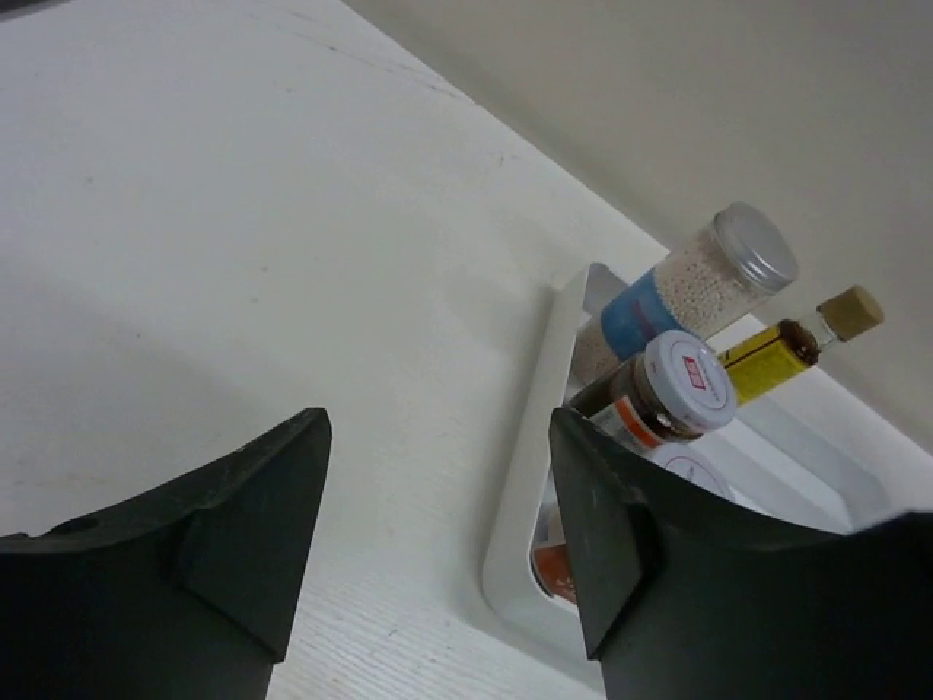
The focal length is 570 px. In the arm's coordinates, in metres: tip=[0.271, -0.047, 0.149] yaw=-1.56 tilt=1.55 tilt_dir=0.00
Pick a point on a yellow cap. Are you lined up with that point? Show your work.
Yellow cap: pixel (853, 312)
Spot straight below the gripper: (275, 569)
Gap right in the image ≈ 0.288 m
Gap up in the image ≈ 0.163 m
Image right, in the arm's axes = (cos(yaw), sin(yaw)) = (cos(-1.56), sin(-1.56)) = (0.011, -1.000)
Image up, in the arm's axes = (-sin(yaw), cos(yaw)) = (1.000, 0.011)
Move = gap right * image right + gap up * image up = 0.288 * (0.011, -1.000) + 0.163 * (1.000, 0.011) = (0.166, -0.286) m
New position = tip + move = (0.271, -0.047) + (0.166, -0.286) = (0.437, -0.333) m
Distance to move = sqrt(0.166^2 + (-0.286)^2) = 0.331 m
Lined up (within 0.02 m)? 0.331 >= 0.02, so no
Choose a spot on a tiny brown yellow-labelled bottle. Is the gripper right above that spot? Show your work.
Tiny brown yellow-labelled bottle: pixel (785, 349)
Spot straight below the gripper: (275, 569)
Gap right in the image ≈ 0.284 m
Gap up in the image ≈ 0.164 m
Image right, in the arm's axes = (cos(yaw), sin(yaw)) = (cos(-1.56), sin(-1.56)) = (0.011, -1.000)
Image up, in the arm's axes = (-sin(yaw), cos(yaw)) = (1.000, 0.011)
Move = gap right * image right + gap up * image up = 0.284 * (0.011, -1.000) + 0.164 * (1.000, 0.011) = (0.167, -0.282) m
New position = tip + move = (0.271, -0.047) + (0.167, -0.282) = (0.438, -0.329) m
Distance to move = sqrt(0.167^2 + (-0.282)^2) = 0.328 m
Lined up (within 0.02 m)? 0.328 >= 0.02, so no
